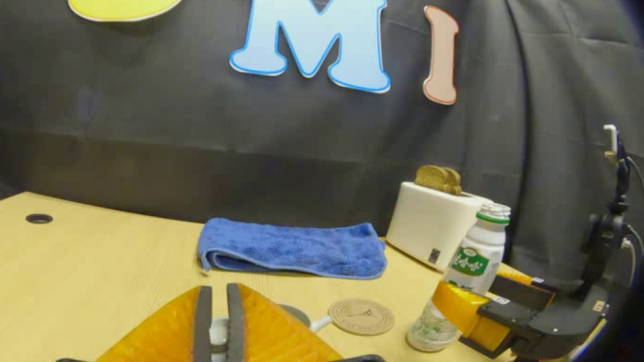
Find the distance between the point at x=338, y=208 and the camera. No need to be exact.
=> approx. 0.75 m
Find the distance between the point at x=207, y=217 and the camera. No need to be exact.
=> approx. 0.65 m
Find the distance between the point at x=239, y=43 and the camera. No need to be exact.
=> approx. 0.59 m
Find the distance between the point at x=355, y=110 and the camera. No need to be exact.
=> approx. 0.71 m
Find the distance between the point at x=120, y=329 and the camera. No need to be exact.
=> approx. 0.23 m
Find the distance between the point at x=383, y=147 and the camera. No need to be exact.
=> approx. 0.76 m
